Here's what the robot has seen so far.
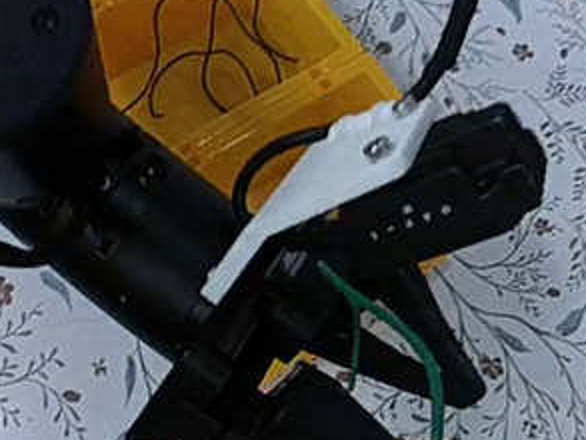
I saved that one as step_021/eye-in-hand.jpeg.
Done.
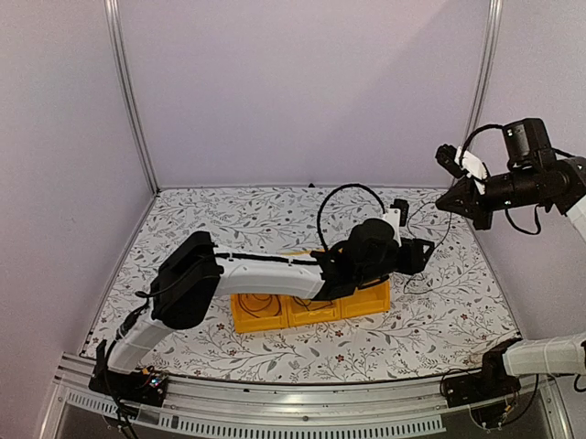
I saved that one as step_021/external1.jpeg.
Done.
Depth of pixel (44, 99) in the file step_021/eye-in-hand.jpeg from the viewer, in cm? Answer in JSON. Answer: {"answer_cm": 13.6}
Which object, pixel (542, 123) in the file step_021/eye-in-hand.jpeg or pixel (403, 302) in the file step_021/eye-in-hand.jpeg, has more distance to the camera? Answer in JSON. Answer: {"answer": "pixel (542, 123) in the file step_021/eye-in-hand.jpeg"}
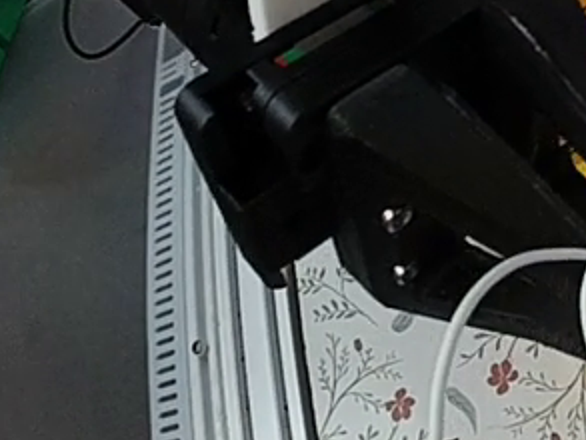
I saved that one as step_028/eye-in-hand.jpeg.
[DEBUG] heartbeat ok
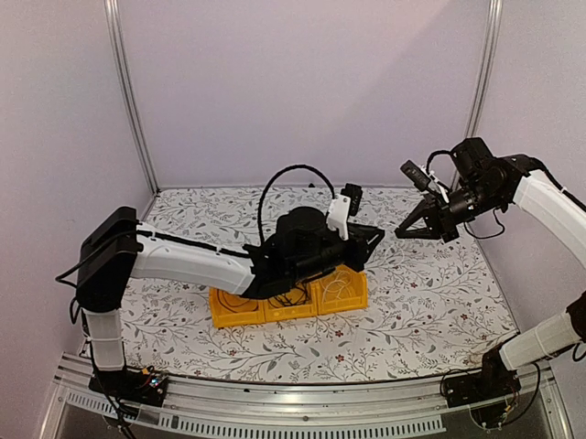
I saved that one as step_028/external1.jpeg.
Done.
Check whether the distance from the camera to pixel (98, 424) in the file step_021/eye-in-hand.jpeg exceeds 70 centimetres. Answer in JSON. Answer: {"answer": false}
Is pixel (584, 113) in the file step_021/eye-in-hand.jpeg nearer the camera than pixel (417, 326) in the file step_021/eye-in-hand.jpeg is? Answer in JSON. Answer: {"answer": false}
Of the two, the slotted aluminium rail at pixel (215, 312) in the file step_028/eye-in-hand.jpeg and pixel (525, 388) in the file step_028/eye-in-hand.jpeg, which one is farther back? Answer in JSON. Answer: {"answer": "slotted aluminium rail at pixel (215, 312) in the file step_028/eye-in-hand.jpeg"}
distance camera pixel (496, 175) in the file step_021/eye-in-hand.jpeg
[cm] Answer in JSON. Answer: {"answer_cm": 14.9}
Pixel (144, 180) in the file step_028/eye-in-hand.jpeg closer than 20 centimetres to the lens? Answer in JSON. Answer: {"answer": false}
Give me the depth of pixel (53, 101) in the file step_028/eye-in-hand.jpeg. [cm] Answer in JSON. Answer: {"answer_cm": 75.1}
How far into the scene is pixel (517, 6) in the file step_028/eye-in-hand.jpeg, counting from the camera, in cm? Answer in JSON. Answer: {"answer_cm": 13.2}
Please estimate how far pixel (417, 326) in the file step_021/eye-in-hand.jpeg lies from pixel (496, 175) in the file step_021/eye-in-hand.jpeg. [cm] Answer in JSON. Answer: {"answer_cm": 10.2}
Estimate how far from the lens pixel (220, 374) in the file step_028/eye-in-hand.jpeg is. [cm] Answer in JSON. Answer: {"answer_cm": 46.6}
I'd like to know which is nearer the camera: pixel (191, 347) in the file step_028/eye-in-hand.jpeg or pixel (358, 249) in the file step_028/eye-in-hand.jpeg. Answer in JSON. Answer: {"answer": "pixel (358, 249) in the file step_028/eye-in-hand.jpeg"}
